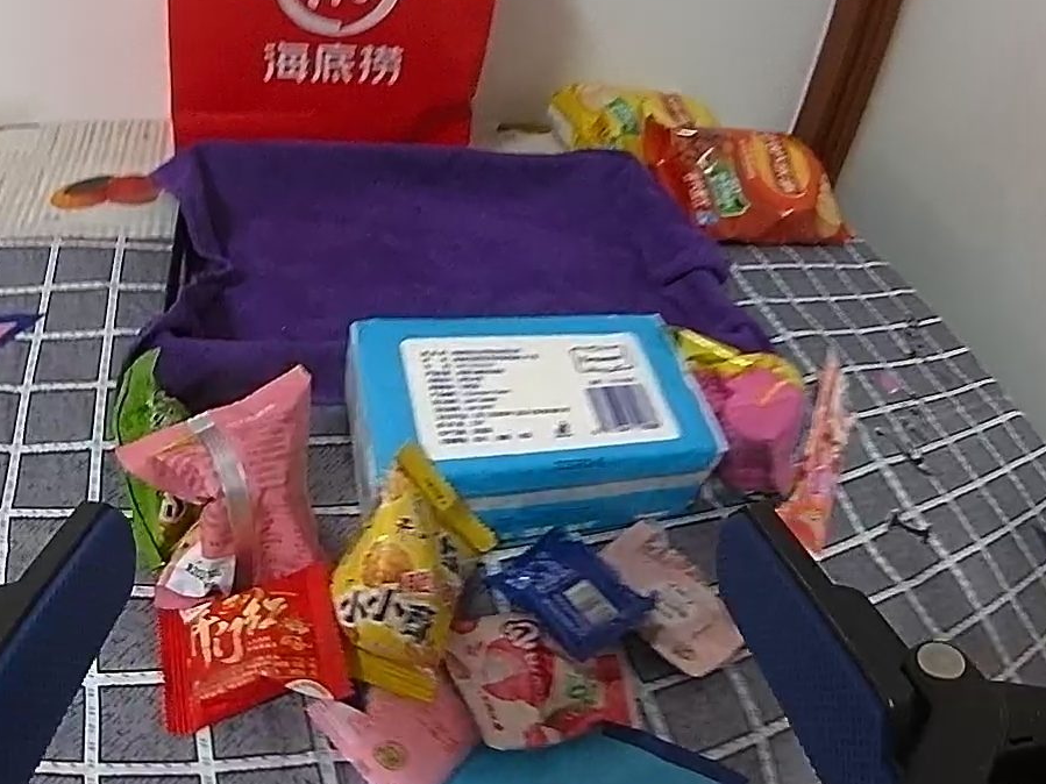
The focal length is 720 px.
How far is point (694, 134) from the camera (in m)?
0.533
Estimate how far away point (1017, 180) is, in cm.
51.4
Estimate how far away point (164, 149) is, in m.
0.533
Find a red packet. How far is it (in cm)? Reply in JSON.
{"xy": [236, 650], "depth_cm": 22.6}
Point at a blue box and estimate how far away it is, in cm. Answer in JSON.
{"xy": [546, 420], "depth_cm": 29.1}
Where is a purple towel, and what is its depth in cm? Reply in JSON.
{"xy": [313, 241], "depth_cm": 45.7}
